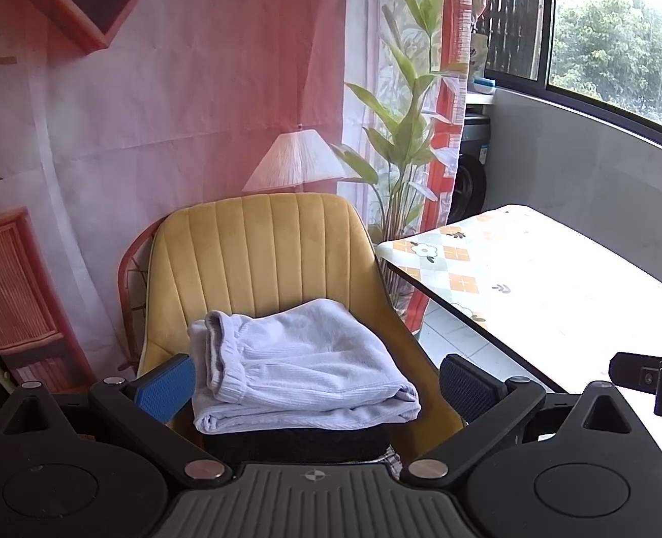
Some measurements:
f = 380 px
Query: Relative to point x=66, y=504, how far back does the yellow chair at pixel x=269, y=248 sit?
Result: 26.0 inches
Query: Locate the flower-checked cloth and estimate the distance from the camera (inches).
Result: x=552, y=279, 27.4 inches
Query: Give a pixel on a printed backdrop, and its distance along the optical axis in inches.
Result: x=146, y=75, 20.5 inches
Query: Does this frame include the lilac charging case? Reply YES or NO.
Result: NO
